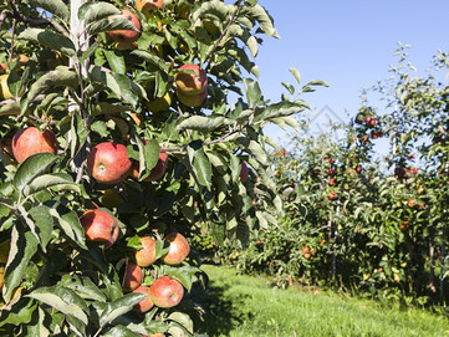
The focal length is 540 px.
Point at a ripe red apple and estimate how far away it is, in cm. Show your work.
Pixel: (32, 143)
Edges: (11, 147), (55, 138)
Apparent span = √((55 - 11)² + (147 - 138)²) = 45 px
Physical span ≈ 7.8 cm
Distance from the camera = focal length · physical span / apparent span = 540 · 7.8 / 45 = 93.6 cm
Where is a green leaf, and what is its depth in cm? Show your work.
Pixel: (62, 301)
Edges: (35, 290), (86, 313)
Apparent span = √((86 - 35)² + (313 - 290)²) = 56 px
Physical span ≈ 8.5 cm
Distance from the camera = focal length · physical span / apparent span = 540 · 8.5 / 56 = 82.0 cm
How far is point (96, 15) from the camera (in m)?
0.858
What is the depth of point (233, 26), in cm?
108.9
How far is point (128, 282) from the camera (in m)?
1.099
